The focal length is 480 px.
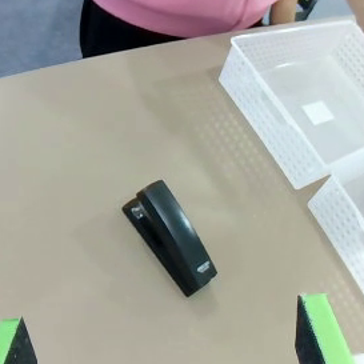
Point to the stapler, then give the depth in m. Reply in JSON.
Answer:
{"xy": [170, 239], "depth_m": 0.468}

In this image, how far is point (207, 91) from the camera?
0.655m

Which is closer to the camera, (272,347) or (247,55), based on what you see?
(272,347)

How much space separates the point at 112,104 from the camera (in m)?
0.586

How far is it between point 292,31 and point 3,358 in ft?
2.188

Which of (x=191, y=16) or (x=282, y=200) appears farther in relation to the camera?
(x=191, y=16)

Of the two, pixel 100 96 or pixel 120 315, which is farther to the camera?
pixel 100 96

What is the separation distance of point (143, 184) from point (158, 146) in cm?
5.9

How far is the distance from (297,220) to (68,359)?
1.069 ft

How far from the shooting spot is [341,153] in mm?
690

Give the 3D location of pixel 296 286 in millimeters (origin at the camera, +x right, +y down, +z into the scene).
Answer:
(135, 120, 547)

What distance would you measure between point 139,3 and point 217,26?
14.6 cm

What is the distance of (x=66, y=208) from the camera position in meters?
0.495

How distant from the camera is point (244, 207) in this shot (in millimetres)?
576

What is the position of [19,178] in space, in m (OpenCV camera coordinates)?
(-0.172, -0.004, 0.493)

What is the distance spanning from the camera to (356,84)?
0.783m

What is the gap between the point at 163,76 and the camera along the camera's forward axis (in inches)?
25.20

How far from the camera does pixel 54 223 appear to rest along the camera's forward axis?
18.96 inches
